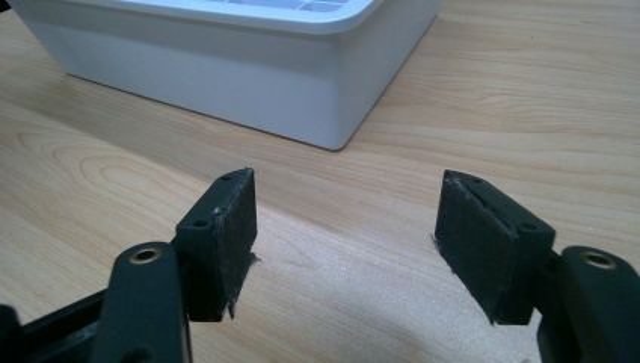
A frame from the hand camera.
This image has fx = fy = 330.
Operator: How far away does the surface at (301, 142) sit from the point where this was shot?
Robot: 204 mm
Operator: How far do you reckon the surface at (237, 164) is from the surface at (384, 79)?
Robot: 114 mm
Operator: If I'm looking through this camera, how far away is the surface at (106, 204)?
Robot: 183 mm
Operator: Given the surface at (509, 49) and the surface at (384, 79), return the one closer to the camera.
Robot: the surface at (384, 79)
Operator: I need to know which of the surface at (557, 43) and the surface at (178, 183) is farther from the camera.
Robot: the surface at (557, 43)
